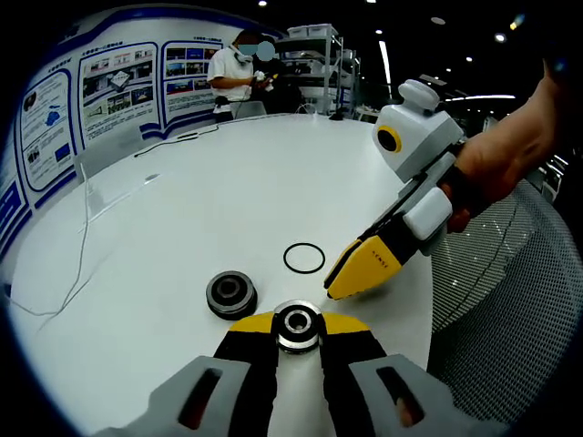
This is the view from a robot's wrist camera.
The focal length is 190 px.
Question: farther from camera: the spot at column 386, row 224 or the spot at column 164, row 228?
Answer: The spot at column 164, row 228, I'd say.

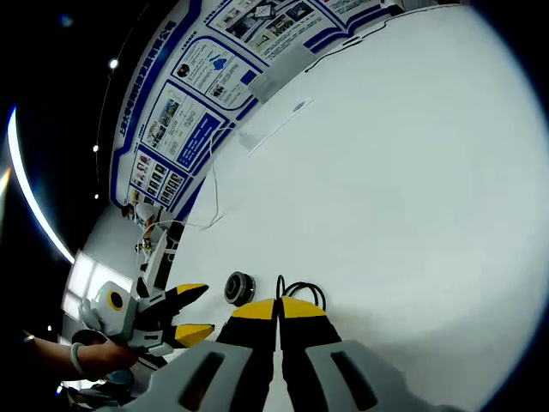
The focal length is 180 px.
Question: farther from camera: the spot at column 281, row 145 or the spot at column 398, row 177?
Answer: The spot at column 281, row 145, I'd say.

